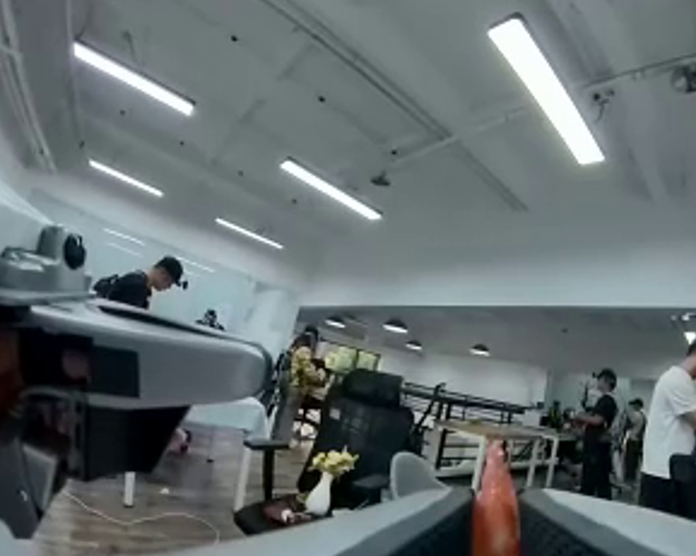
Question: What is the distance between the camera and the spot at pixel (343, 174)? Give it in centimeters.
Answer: 530.2

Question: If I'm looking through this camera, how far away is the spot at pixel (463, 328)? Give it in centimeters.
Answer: 576.4

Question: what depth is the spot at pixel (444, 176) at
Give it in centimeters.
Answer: 428.3

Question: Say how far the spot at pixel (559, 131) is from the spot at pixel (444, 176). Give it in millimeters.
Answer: 2372

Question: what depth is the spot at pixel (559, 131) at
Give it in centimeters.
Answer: 193.2

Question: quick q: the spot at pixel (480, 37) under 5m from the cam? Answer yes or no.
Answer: yes

